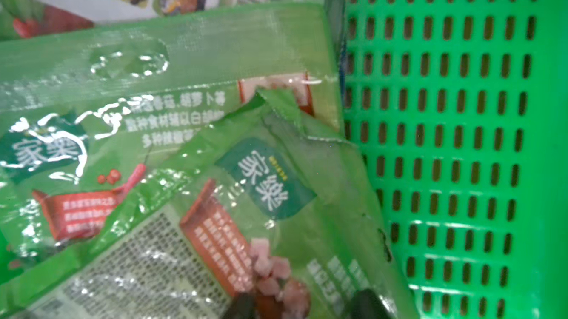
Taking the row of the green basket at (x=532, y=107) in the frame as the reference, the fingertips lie below it.
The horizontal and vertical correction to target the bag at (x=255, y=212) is 1 in left and 1 in up.
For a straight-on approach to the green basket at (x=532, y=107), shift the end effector 3 in right and 2 in up.
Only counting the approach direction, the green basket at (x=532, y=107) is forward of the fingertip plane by 1 in.
